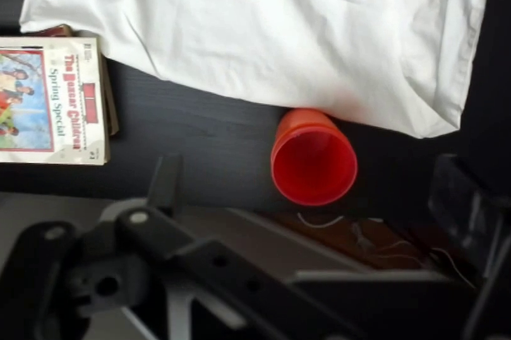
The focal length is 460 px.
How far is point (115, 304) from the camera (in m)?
0.116
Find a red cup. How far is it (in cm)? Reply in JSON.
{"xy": [312, 157], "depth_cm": 49.5}
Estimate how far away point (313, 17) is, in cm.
45.2
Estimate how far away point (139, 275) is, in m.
0.112
